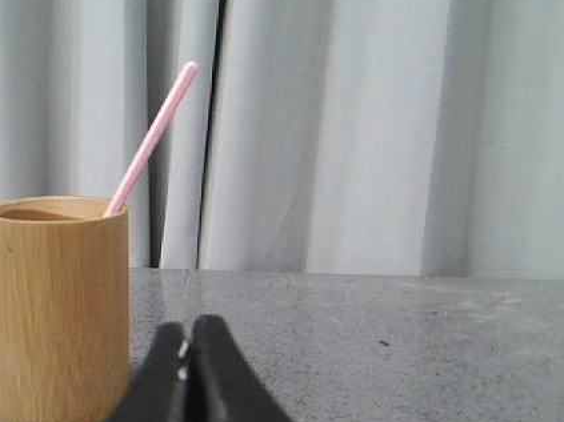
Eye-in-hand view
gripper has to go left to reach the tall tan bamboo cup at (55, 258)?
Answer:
yes
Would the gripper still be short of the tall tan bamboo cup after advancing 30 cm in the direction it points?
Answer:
no
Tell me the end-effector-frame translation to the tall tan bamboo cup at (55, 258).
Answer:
left by 7.1 cm; down by 8.0 cm; forward by 20.3 cm
